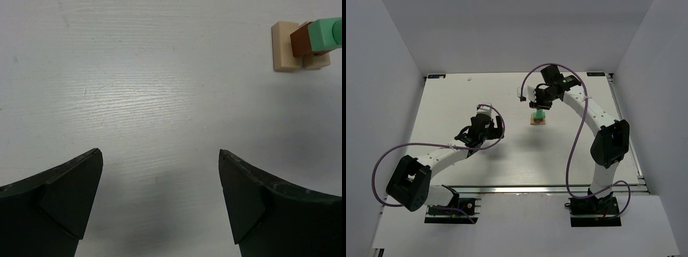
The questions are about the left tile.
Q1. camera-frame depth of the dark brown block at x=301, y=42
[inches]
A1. 9.7

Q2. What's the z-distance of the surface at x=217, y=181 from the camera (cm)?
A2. 24.8

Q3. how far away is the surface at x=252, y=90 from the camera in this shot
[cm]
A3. 26.4

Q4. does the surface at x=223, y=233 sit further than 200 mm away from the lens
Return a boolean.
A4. true

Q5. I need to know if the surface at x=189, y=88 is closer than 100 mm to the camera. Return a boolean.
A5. false

